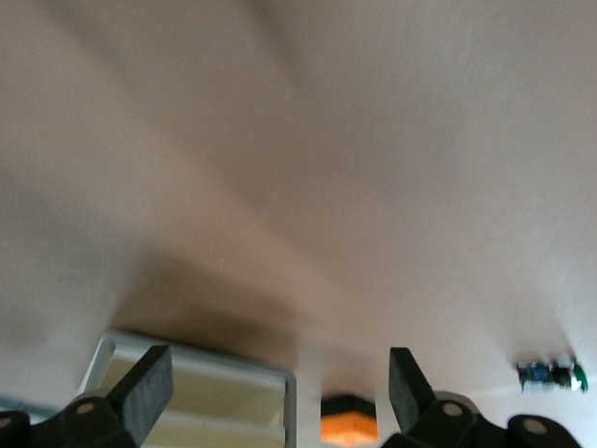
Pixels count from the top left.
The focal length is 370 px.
Operator: distance camera point 15,156
No need to be exact.
Robot: 264 mm
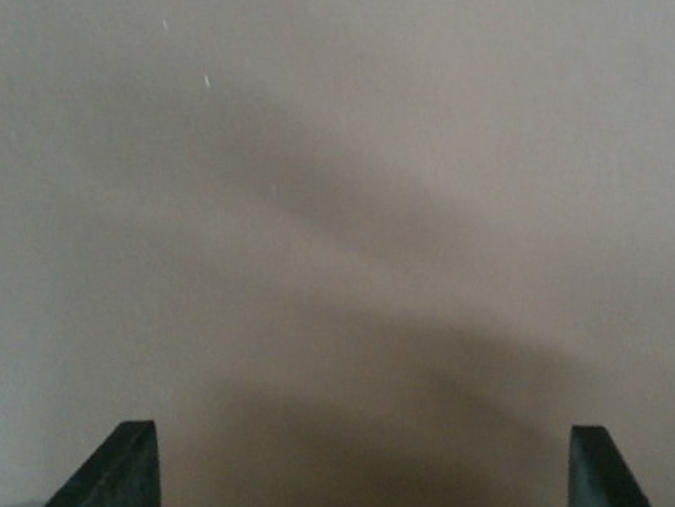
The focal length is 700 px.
Operator: distance camera point 605,33
No need to be exact.
Robot: 227 mm
